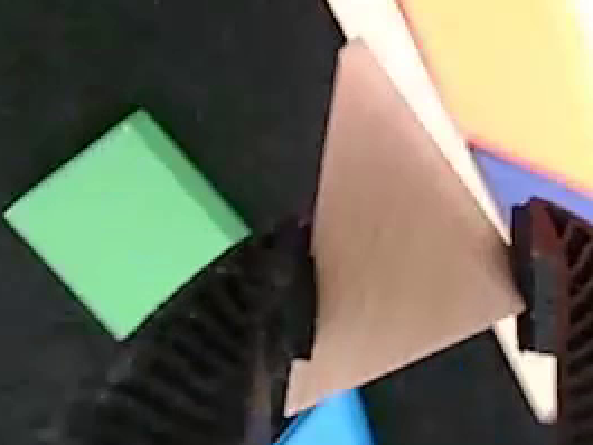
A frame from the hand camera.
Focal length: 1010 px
does the surface at (518,39) sit closer to the lens than the surface at (417,303) does
Yes or no?
no
camera to the surface at (459,83) distance pls
A rough figure will do.
About 7 inches from the camera.
Guess how far the surface at (551,173) is from the lens. A rough figure will do.
It's about 7 inches away.
Depth reading at the surface at (253,399)? A rough figure will do.
4 inches.
Find the depth of the surface at (10,432). A rough figure will do.
The camera is 10 inches from the surface at (10,432).
From where this photo was taken, how far away is the surface at (558,264)? A rough figure will do.
The camera is 4 inches from the surface at (558,264).
Kindly provide the distance between the surface at (10,432) and the surface at (558,264). A rough figure will do.
7 inches or so.
